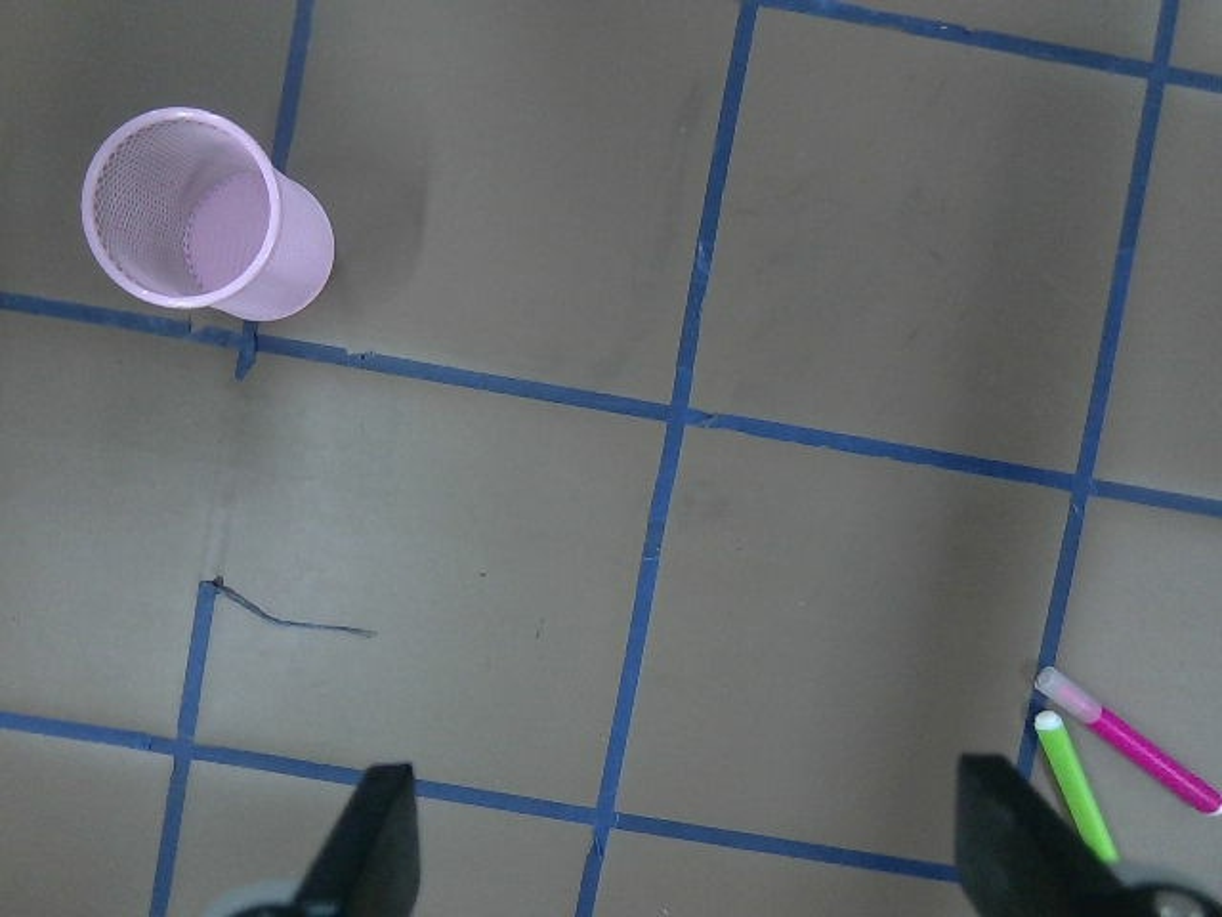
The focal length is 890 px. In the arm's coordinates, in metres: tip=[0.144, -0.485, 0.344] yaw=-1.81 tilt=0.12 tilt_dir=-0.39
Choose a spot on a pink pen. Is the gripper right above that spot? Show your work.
Pink pen: at (1062, 692)
Spot straight below the gripper: (627, 564)
Offset right in the image ~ 0.247 m
Offset up in the image ~ -0.078 m
Image right, in the arm's axes = (cos(yaw), sin(yaw)) = (cos(-1.81), sin(-1.81)) = (-0.237, -0.972)
Image up, in the arm's axes = (-sin(yaw), cos(yaw)) = (0.972, -0.237)
Move = offset right * image right + offset up * image up = 0.247 * (-0.237, -0.972) + (-0.078) * (0.972, -0.237) = (-0.134, -0.222) m
Goal = tip + move = (0.144, -0.485) + (-0.134, -0.222) = (0.010, -0.707) m
Length of the move = sqrt((-0.134)**2 + (-0.222)**2) = 0.259 m
Lined up (within 0.02 m)? 0.259 >= 0.02, so no
